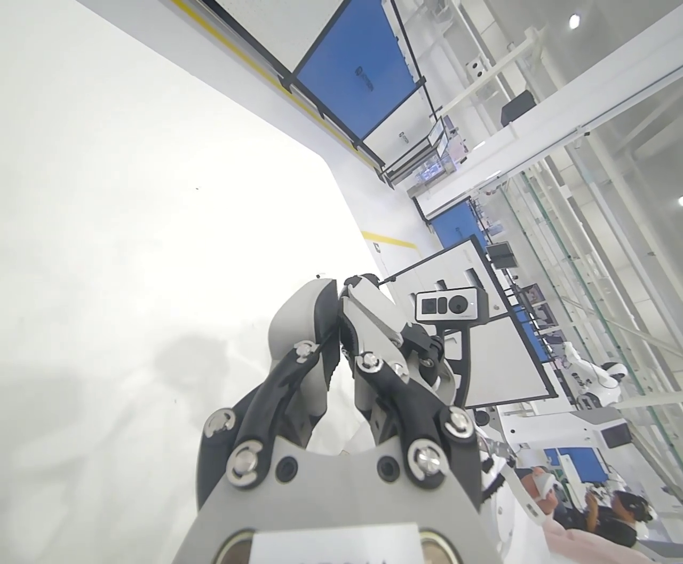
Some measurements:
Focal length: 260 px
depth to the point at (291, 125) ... 1.85 m
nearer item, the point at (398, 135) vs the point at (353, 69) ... The point at (353, 69)
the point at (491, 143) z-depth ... 2.77 m
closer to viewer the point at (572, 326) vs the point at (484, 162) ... The point at (484, 162)
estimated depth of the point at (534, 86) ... 3.11 m
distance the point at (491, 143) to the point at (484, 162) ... 0.20 m
